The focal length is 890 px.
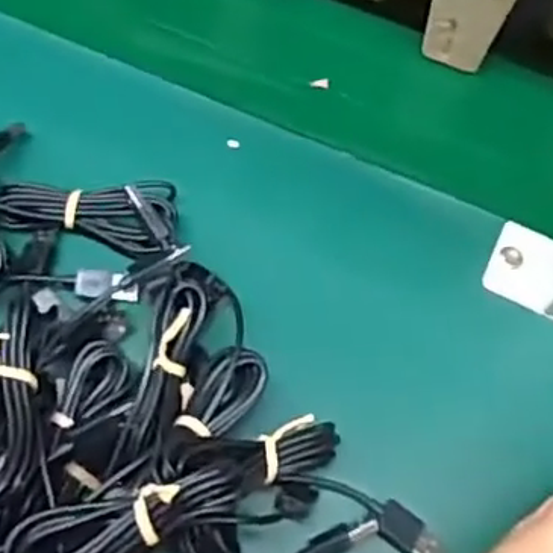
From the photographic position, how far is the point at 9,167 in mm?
449

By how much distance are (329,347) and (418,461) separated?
71 millimetres

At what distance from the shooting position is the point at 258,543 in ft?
1.333

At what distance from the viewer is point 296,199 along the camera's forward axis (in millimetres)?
474

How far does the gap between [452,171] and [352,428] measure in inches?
6.37

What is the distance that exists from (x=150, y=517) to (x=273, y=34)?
0.972 ft

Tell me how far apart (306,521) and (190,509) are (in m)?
0.088

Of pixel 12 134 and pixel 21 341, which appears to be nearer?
pixel 21 341

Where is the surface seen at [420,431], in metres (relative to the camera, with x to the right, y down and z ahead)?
(0.073, 0.077, 0.469)

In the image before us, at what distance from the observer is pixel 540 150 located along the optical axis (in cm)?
51.0

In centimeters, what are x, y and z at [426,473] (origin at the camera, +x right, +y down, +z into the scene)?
(7.4, 9.7, 46.4)

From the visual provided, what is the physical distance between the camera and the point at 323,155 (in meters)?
0.480

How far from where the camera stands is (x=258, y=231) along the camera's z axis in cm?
46.5

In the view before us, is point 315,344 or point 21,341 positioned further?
point 315,344

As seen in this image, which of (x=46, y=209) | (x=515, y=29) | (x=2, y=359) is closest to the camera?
(x=2, y=359)

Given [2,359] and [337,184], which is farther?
[337,184]

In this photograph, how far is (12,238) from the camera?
43.2cm

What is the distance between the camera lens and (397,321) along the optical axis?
47.7 centimetres

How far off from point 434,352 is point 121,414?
0.590 ft

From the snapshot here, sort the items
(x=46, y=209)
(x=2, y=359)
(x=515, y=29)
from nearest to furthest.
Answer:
(x=2, y=359), (x=46, y=209), (x=515, y=29)

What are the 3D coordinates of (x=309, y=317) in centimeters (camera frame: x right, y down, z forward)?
(1.7, 2.0, 46.9)

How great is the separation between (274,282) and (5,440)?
0.160 metres

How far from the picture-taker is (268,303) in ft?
1.520
